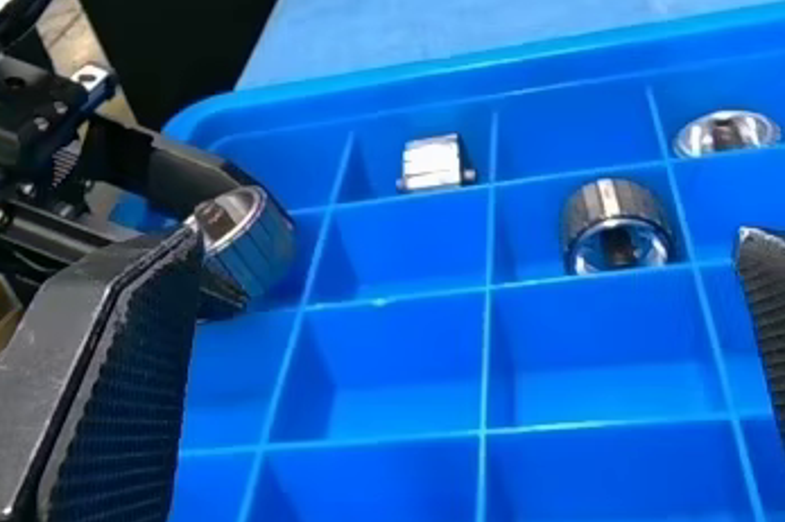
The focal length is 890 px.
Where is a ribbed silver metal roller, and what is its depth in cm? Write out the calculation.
Location: (616, 222)
Endpoints: (561, 231), (666, 217)
Size in pixels = √((666 - 561)² + (231 - 217)²) = 106 px
Real size ≈ 3.0 cm
Depth = focal length × real size / size in pixels = 890 × 3.0 / 106 = 25.2 cm
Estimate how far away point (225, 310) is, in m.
0.269
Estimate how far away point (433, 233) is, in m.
0.287
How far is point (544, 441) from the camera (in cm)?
19.8
